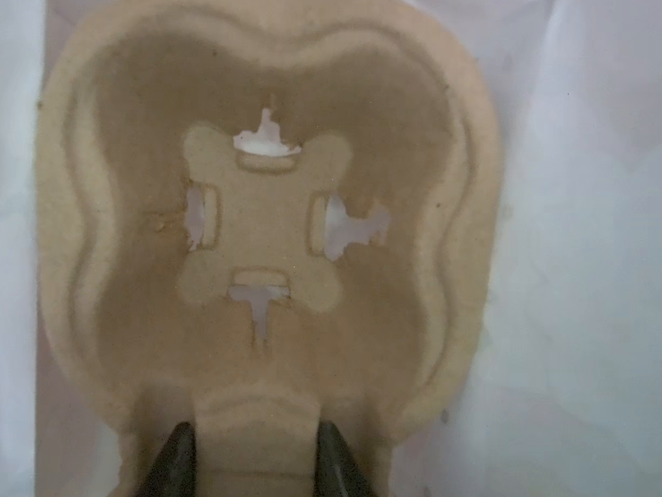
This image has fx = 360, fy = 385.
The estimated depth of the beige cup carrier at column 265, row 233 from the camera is 5.1 inches.
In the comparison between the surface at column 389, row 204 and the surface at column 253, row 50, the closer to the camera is the surface at column 253, row 50.
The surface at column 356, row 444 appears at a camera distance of 3.7 inches.
